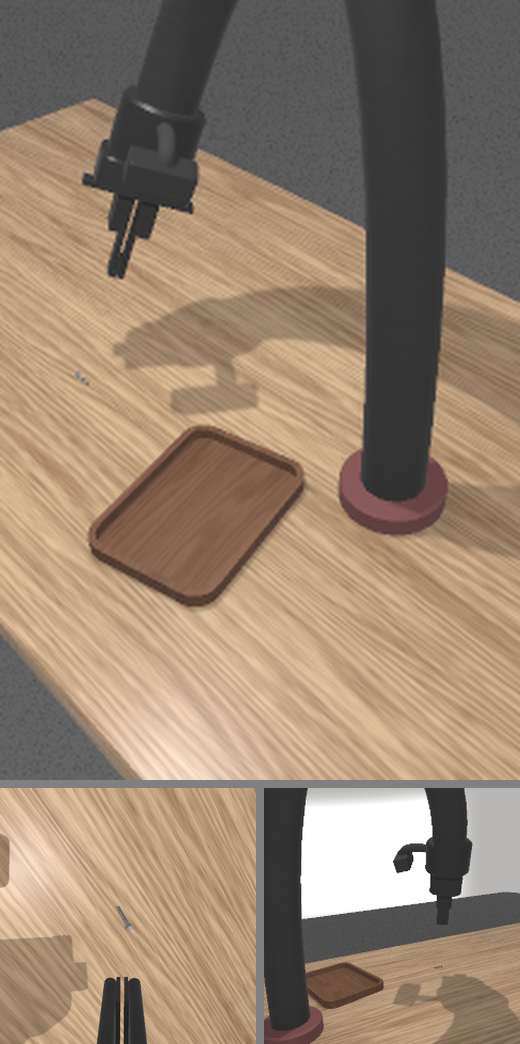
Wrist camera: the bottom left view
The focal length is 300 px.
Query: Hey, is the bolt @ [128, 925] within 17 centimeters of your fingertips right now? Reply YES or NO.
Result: YES
